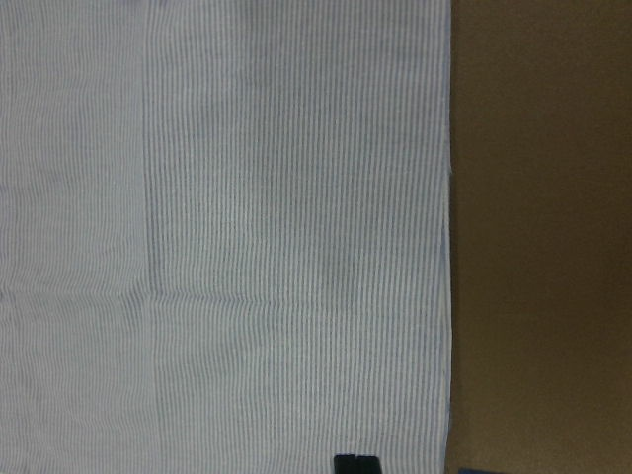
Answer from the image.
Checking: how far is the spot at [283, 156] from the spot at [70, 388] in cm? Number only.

19.4

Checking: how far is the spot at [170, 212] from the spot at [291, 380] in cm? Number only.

11.0

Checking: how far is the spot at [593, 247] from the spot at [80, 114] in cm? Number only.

26.7

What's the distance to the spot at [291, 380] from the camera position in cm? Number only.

23.5

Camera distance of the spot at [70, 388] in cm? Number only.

27.6

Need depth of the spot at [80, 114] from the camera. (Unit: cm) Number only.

25.6

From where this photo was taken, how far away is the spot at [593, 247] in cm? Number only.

19.1

